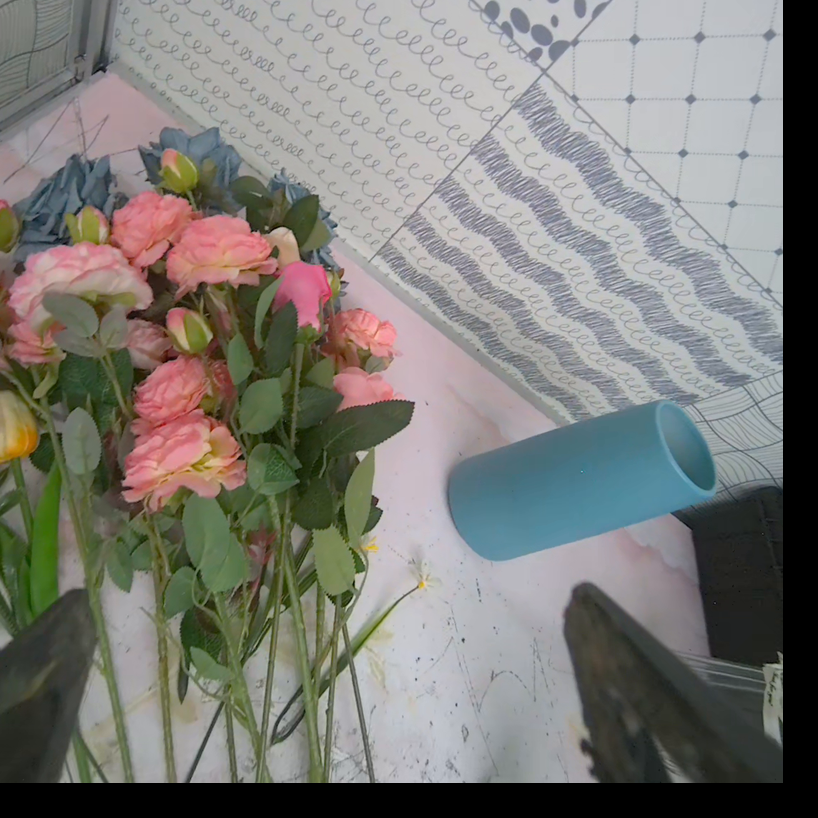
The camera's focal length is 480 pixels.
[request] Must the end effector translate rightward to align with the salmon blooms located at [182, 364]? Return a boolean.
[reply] False
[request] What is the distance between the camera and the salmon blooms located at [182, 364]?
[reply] I'd estimate 32.8 centimetres.
